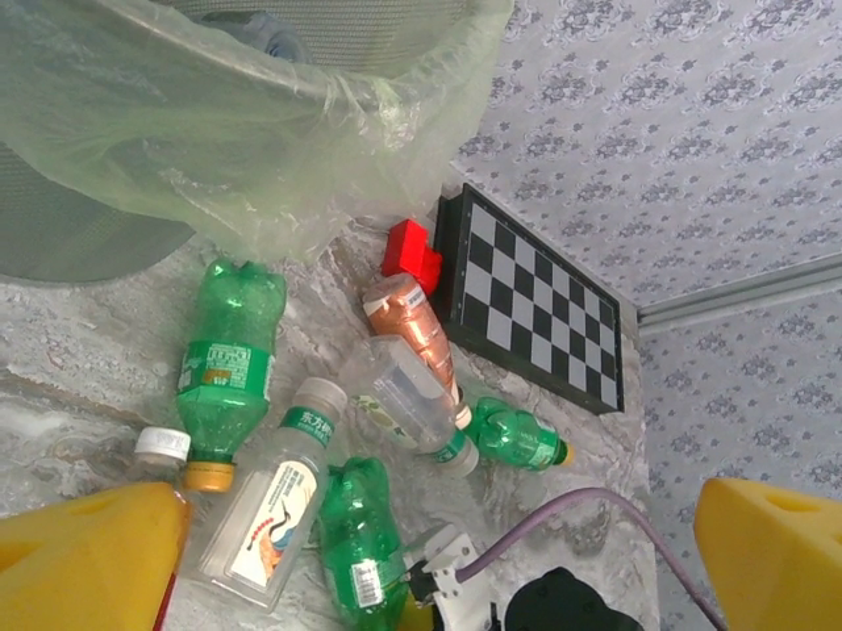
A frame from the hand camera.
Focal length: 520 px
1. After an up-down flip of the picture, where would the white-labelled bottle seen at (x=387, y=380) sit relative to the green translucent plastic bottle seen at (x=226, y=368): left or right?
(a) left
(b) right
b
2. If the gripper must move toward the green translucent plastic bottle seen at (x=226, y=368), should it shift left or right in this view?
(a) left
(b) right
a
